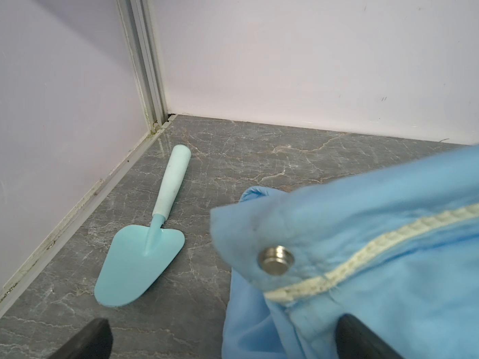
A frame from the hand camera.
> State whether the pale blue trowel located at [142, 240] appears left or right of the gripper.
left
> Camera-to-pale blue trowel located at [142, 240] range? I need it in millimetres. Number only.
237
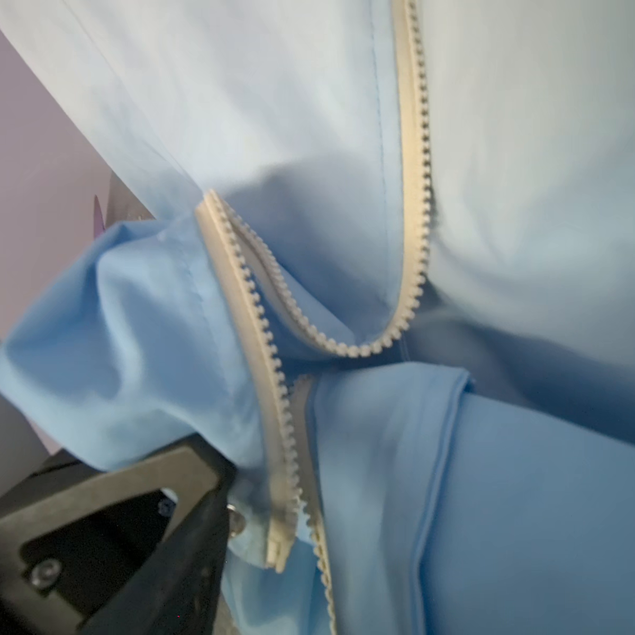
> State whether the zipper located at [417, 220] appears left or right of the gripper.
right
> Camera-to-zipper located at [417, 220] range? I need it in millimetres. Number only.
101
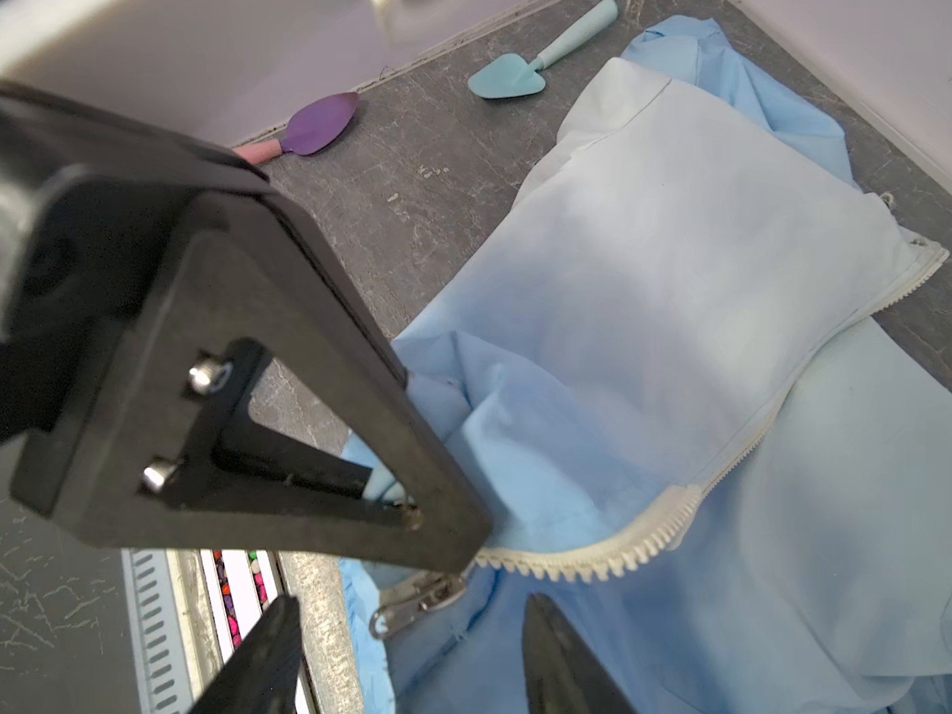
> State whether the white zipper located at [598, 559] appears left or right of the gripper.
right
> Camera-to-white zipper located at [598, 559] range? I need it in millimetres. Number only.
98
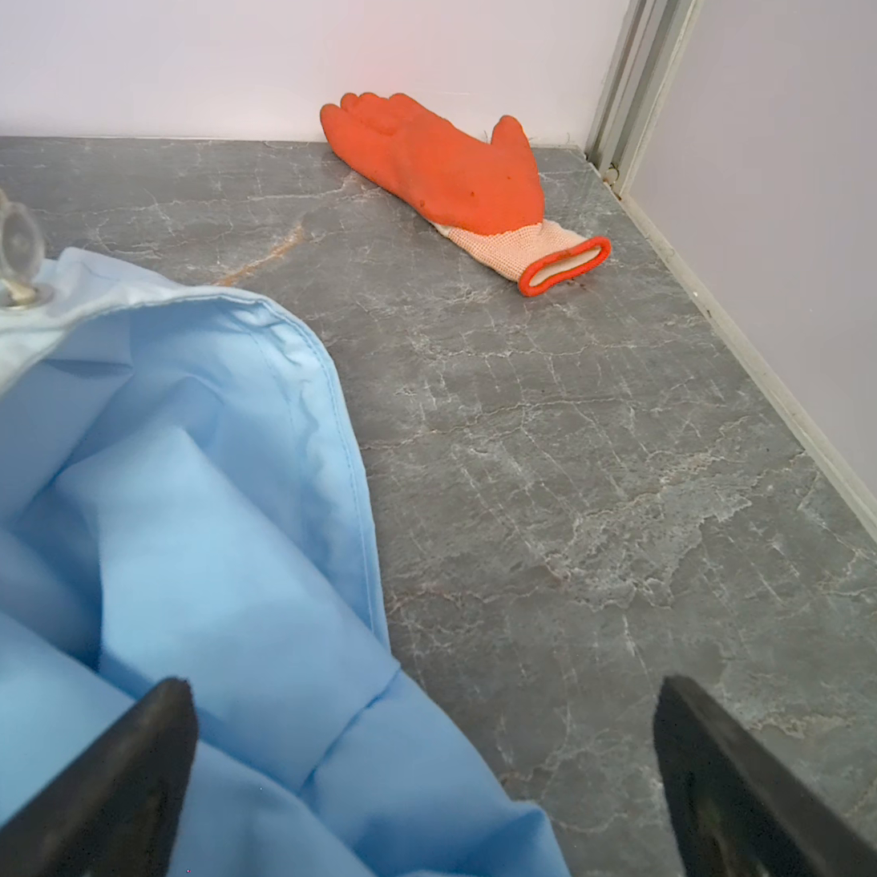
> State whether the orange glove appears left or right of the gripper.
right
> Camera-to-orange glove range? I need it in millimetres. Number only.
334
